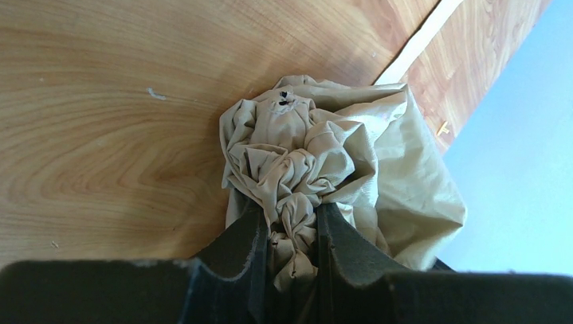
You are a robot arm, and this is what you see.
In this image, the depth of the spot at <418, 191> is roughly 0.151 metres.
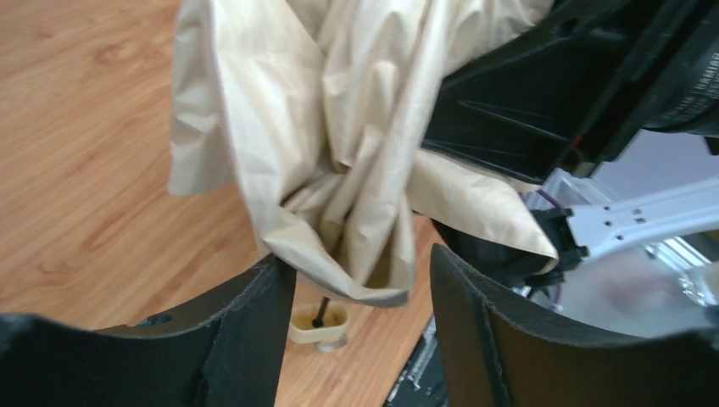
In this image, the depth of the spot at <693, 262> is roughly 0.677 metres.
